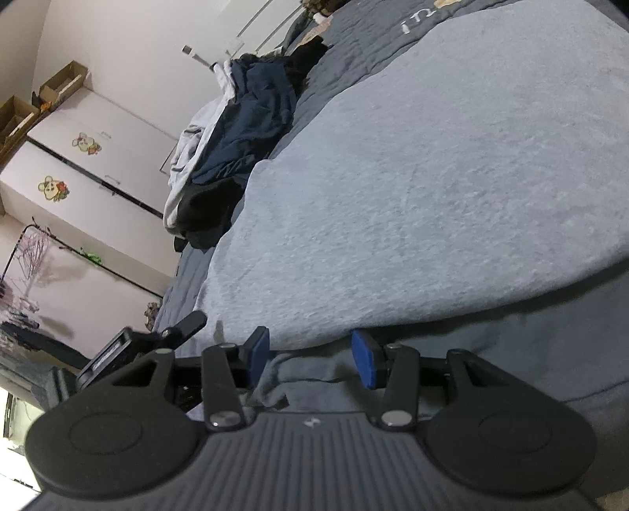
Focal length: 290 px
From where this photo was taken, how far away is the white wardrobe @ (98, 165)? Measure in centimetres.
About 160.2 cm

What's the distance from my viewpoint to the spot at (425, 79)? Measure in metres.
About 0.227 m

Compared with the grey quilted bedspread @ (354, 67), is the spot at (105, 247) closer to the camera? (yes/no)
No

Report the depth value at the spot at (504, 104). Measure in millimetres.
About 139 mm

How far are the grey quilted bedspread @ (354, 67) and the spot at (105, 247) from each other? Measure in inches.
About 73.9 in

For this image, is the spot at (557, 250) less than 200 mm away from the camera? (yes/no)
Yes

